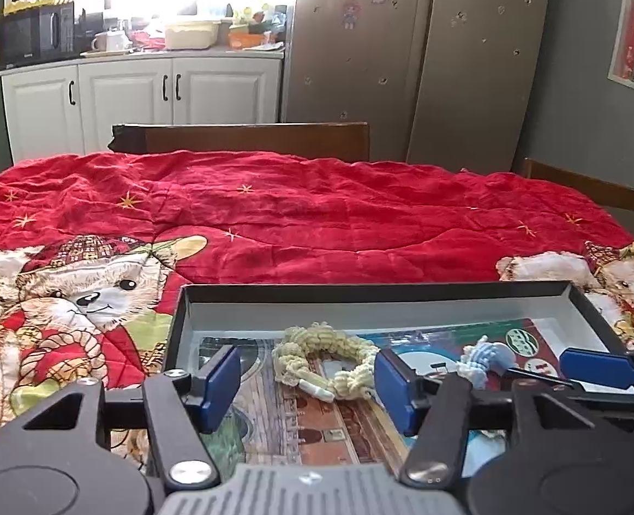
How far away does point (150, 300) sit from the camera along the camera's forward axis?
0.29 meters

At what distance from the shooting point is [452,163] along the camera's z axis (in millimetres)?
1432

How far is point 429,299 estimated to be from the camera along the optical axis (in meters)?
0.29

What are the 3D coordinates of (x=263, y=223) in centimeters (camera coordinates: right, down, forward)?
(-5.3, -3.3, 40.1)

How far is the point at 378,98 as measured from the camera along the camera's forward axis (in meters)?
1.29

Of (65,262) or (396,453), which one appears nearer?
(396,453)

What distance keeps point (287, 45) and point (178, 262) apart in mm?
1161

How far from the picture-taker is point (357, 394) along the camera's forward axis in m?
0.22

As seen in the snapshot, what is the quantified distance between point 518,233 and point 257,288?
33.4 centimetres

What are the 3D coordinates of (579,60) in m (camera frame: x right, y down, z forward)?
(0.927, -0.692, 1.085)

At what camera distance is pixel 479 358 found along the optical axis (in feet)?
0.78

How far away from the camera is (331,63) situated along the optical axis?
121.5 centimetres

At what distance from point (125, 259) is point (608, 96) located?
1.39 m

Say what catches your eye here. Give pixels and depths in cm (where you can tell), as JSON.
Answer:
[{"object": "blue knitted ring", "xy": [485, 355]}, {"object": "shallow black box", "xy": [371, 291], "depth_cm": 27.8}, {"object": "yellow knitted ring", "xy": [324, 361]}, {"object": "red quilt", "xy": [289, 216], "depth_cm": 41.8}]

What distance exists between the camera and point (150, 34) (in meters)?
1.57

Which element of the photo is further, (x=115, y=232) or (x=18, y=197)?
(x=18, y=197)

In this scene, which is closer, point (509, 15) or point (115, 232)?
point (115, 232)

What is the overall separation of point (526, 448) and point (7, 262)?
401mm
